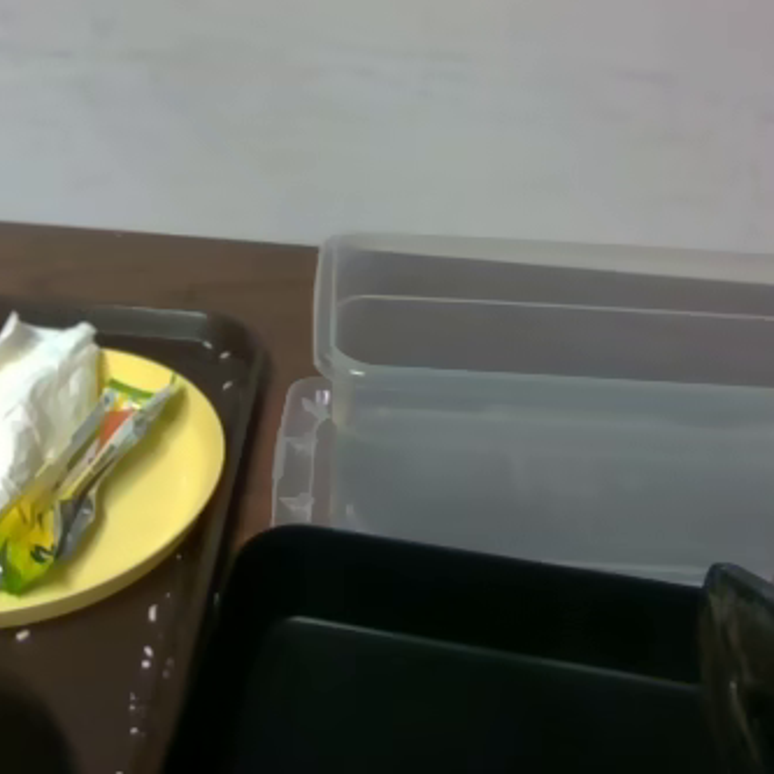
Horizontally speaking, is the yellow plate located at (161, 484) right of the tool tip? No
40 cm forward along the gripper axis — would that still leave it short of the white wrapper? No
If I wanted my jaws lined up with the white wrapper, how far would I slide sideways? Left: 14.1 cm
find the forward offset of the yellow plate from the fingertips along the gripper's pointing direction 22.2 cm
